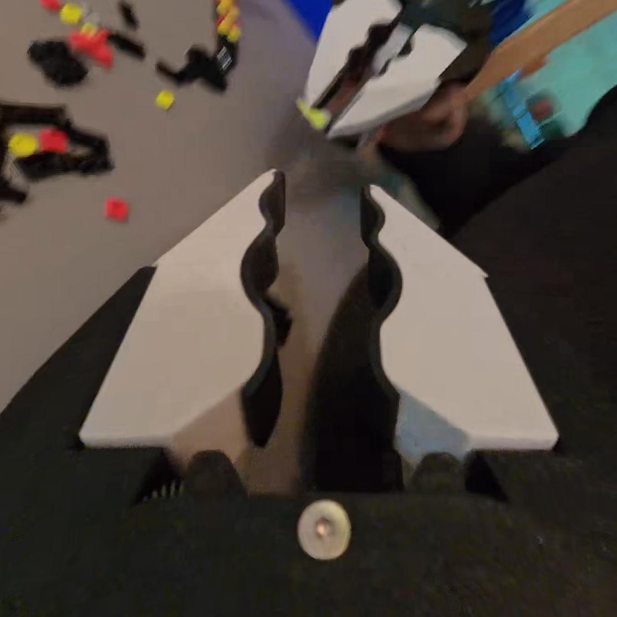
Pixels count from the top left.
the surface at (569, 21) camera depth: 2.149 m
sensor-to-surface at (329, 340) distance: 0.276 m
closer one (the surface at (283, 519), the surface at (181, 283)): the surface at (283, 519)
